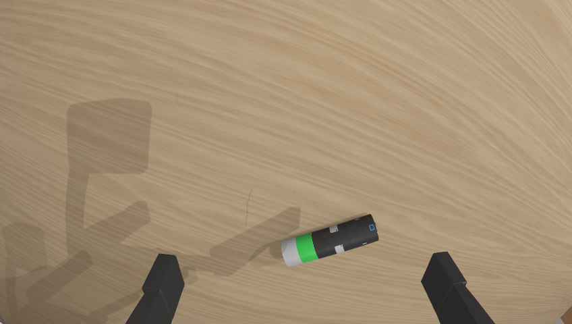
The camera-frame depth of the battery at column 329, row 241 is 18.8cm.
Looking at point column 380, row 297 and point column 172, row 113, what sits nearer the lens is point column 172, row 113.
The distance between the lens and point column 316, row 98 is 16.4cm.
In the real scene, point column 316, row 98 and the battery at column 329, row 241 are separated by 9.8cm, point to point.
